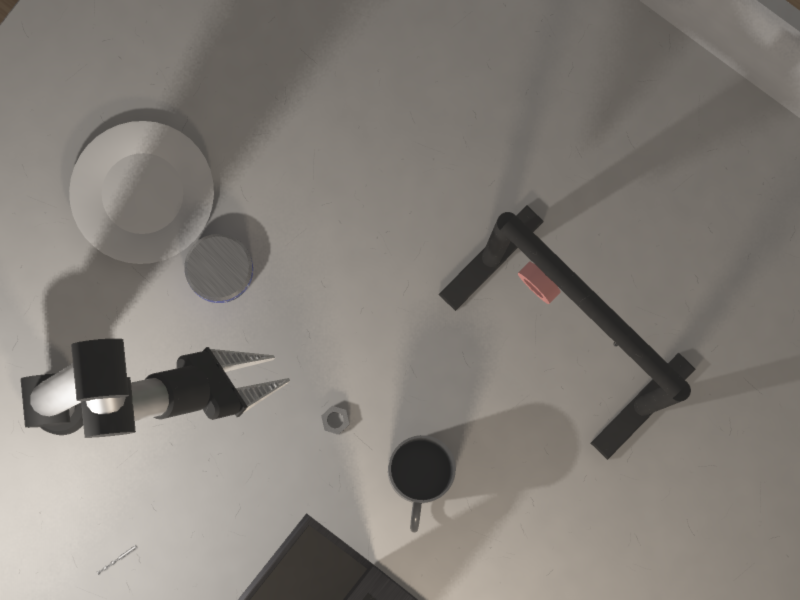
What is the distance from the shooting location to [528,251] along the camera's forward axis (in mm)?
2452

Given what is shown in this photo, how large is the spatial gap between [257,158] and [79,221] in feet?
0.783

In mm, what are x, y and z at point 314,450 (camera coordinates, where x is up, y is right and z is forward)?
(-189, -107, 2767)

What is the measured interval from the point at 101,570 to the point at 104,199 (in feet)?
1.532

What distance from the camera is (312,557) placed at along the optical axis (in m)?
2.622

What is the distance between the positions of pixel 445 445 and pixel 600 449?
21.7cm

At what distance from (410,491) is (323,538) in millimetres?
181

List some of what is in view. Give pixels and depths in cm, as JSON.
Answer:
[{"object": "mug", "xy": [421, 472], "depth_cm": 276.2}]

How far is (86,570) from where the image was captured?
274.7 centimetres

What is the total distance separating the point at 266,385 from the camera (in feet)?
8.173

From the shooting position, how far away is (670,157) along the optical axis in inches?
110.71

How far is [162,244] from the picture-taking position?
9.118 ft

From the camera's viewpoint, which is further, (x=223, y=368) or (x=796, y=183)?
(x=796, y=183)

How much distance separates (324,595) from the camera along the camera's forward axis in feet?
8.824

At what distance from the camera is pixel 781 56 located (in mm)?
2647

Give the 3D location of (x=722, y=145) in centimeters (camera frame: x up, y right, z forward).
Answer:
(19.8, 41.2, 281.5)
